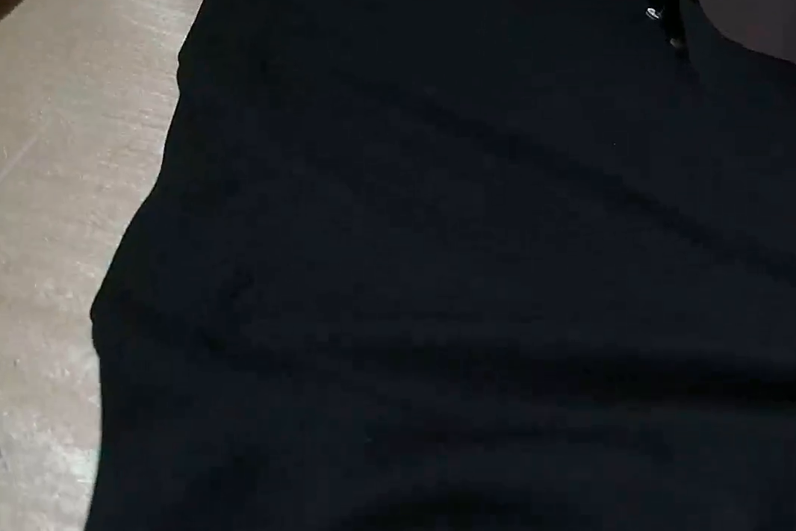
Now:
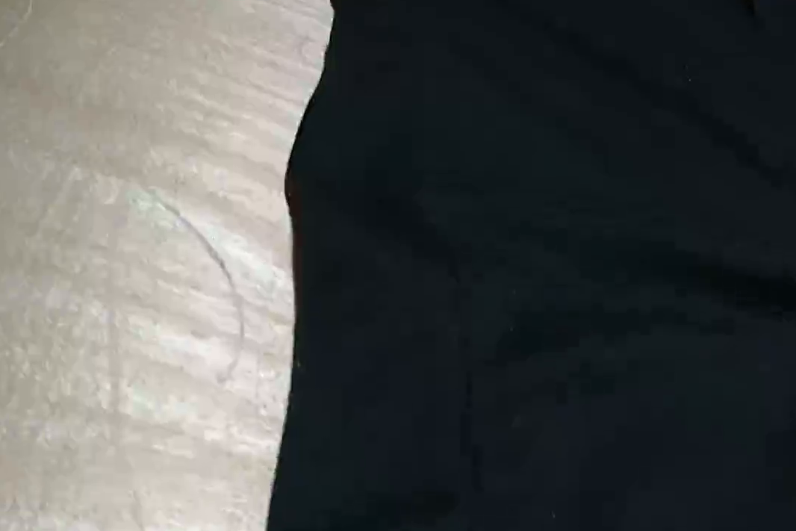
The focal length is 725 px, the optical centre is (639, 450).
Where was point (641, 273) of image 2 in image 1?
[542, 380]
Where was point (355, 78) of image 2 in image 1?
[184, 202]
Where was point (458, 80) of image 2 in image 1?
[322, 178]
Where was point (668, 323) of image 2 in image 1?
[575, 437]
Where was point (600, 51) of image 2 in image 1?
[503, 124]
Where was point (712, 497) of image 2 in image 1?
out of view
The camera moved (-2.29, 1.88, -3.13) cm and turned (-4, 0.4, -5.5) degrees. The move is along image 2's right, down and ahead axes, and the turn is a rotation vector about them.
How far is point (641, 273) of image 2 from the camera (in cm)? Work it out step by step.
In image 1: (542, 380)
Lens distortion: small
With the camera's turn undone = (542, 380) rotated by (4, -0.4, 5.5) degrees = (546, 319)
Disparity in x = 546 − 641 = -95 px
Pixels from centre = 546 − 639 = -93 px
Depth = (focal length × move right − pixels from centre × move ahead) / disparity = (725 × (-2.29) − (-93) × (-3.13)) / (-95) = (-1660.25 − 291.09) / (-95) = -1951.34 / (-95) = 20.5 cm
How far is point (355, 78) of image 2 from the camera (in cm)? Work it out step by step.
In image 1: (184, 202)
Lens distortion: too large to triangulate
Depth ≈ 18.3 cm
